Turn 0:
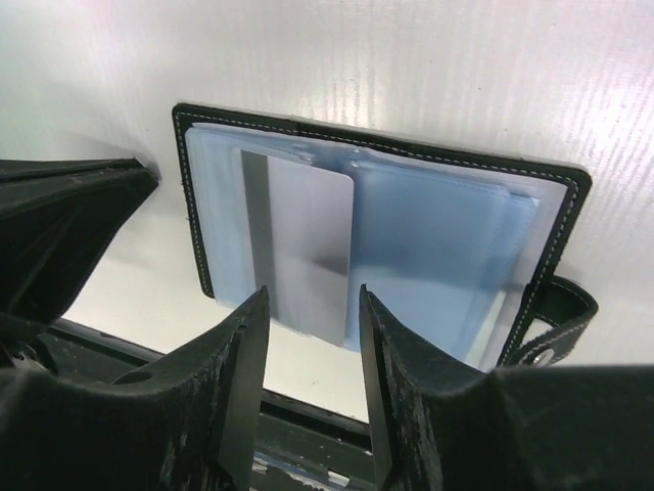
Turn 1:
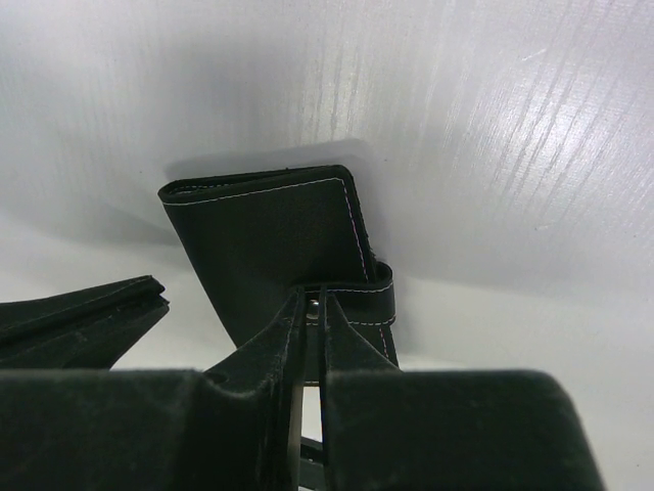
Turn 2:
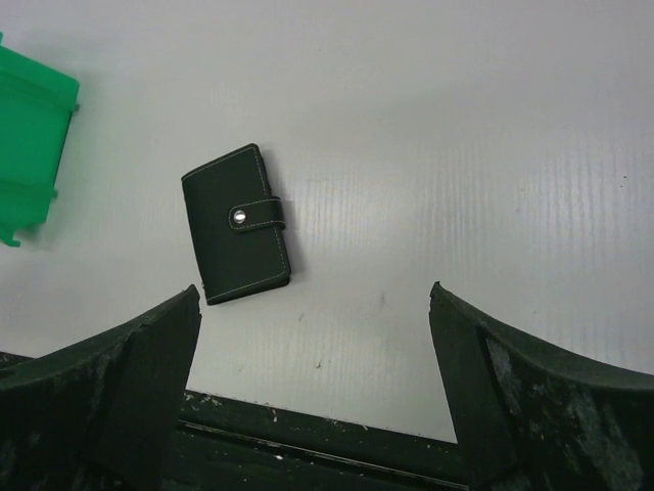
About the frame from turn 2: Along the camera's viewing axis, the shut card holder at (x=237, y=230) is 292 mm out.
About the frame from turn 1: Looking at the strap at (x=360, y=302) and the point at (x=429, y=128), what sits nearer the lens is the point at (x=429, y=128).
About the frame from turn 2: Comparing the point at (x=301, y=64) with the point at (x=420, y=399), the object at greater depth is the point at (x=301, y=64).
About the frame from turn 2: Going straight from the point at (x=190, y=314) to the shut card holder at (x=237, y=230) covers 160 mm.
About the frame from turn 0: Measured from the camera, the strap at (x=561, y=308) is 144 mm away.
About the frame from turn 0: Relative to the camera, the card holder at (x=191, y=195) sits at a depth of 186 mm.
